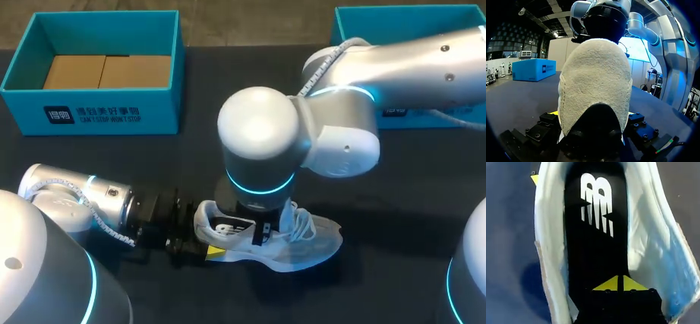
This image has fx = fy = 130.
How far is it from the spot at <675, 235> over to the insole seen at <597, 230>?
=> 2.7 inches.
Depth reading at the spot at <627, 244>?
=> 4.7 inches.
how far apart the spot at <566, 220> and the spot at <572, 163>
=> 2.1 inches.
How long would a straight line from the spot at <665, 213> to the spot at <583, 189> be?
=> 3.0 inches.
